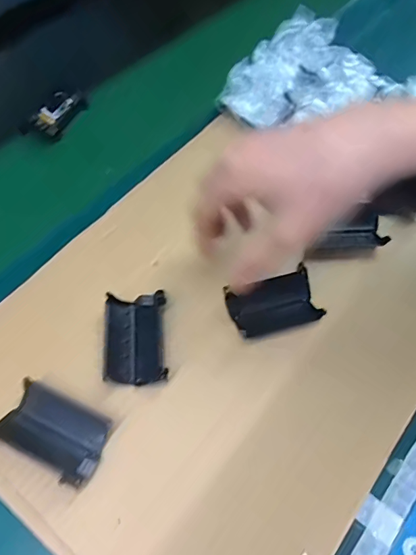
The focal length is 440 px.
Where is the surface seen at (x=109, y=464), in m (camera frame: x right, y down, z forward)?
(-0.066, 0.126, 0.296)

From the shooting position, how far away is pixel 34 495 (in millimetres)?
284

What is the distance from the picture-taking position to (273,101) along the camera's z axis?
0.45 meters

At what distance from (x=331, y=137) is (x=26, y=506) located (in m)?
0.29

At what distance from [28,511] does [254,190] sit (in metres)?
0.25

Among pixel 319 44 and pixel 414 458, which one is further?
pixel 319 44

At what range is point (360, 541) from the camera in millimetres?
291

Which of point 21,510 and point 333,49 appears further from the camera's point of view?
point 333,49

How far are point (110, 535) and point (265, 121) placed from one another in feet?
1.25

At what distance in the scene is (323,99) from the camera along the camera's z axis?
0.45 m

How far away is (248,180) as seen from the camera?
0.26 meters

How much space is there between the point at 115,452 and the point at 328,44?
1.522 ft

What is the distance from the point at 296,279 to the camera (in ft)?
1.20

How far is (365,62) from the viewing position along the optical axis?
47.5 cm

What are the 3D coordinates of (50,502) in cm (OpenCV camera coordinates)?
(-10.1, 14.5, 28.2)

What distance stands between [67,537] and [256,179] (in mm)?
249

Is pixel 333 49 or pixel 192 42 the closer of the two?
pixel 333 49

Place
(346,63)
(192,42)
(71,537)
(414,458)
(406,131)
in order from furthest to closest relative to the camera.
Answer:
(192,42) > (346,63) > (414,458) > (71,537) > (406,131)

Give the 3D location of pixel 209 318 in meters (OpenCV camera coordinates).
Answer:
(0.001, 0.033, 0.352)

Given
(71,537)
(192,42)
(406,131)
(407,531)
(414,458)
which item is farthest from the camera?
(192,42)

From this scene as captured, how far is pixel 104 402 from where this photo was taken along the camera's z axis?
1.029 feet

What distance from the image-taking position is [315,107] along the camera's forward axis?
44.5cm

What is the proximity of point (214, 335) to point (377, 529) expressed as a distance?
17.2cm
